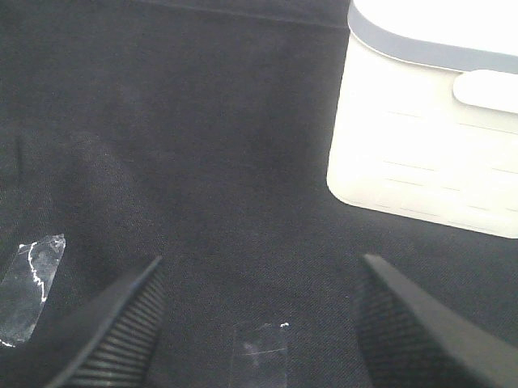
Does the white bin at (421, 137) lie on the left-hand or right-hand side of the gripper? Right, I think.
I need the approach-axis distance from the fingertips to the white bin at (421, 137). Report lengths in centimeters. Looks like 22.3 centimetres.
